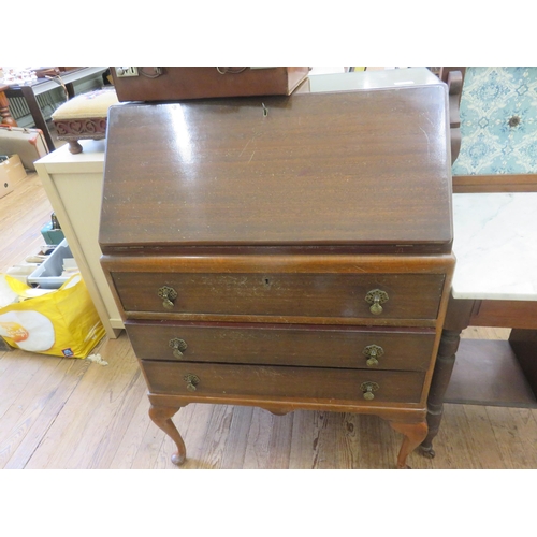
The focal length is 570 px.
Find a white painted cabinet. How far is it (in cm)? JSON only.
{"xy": [81, 217], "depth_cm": 189.0}
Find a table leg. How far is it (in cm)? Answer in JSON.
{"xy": [445, 366], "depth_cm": 144.1}
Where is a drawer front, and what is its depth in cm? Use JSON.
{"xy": [282, 294], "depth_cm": 126.2}
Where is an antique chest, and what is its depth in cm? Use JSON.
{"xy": [284, 250], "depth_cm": 120.3}
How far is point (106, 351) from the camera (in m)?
2.170
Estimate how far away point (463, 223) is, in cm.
143.7
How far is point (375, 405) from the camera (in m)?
1.420
